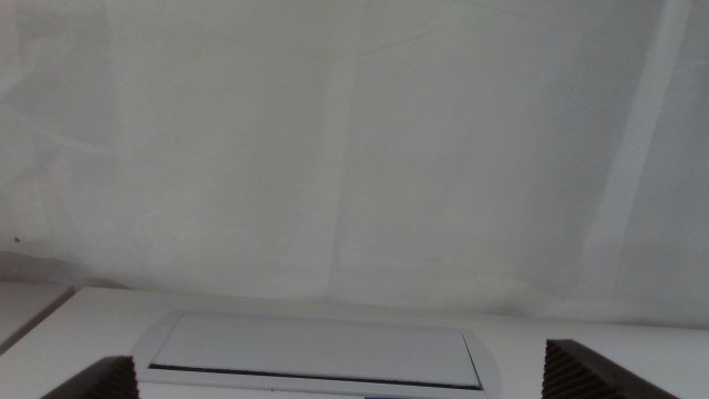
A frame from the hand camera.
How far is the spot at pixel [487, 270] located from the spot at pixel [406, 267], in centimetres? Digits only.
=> 9.4
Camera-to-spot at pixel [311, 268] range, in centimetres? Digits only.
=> 57.5
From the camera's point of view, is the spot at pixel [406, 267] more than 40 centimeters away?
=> yes
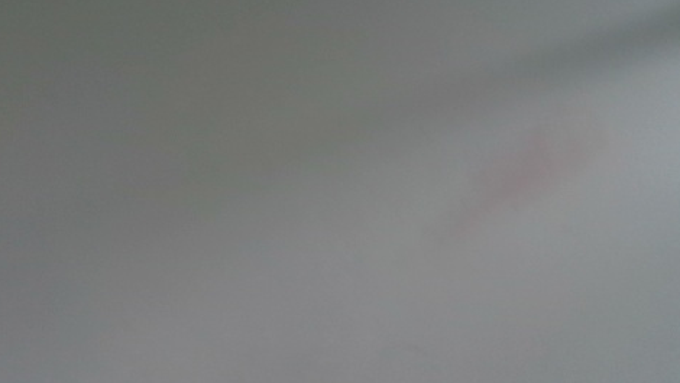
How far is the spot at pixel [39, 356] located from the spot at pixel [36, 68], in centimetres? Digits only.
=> 14.3
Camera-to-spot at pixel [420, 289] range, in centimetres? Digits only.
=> 32.4
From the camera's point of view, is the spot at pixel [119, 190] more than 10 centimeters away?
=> yes
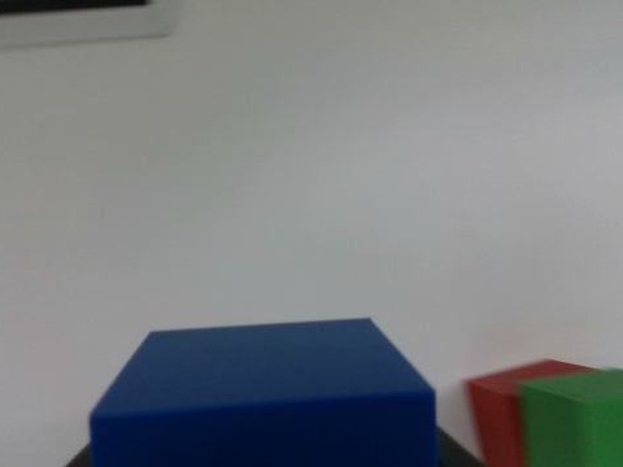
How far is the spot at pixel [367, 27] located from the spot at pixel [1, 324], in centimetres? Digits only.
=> 23.2
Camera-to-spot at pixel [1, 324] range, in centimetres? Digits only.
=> 27.6
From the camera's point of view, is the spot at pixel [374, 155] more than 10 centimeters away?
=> yes
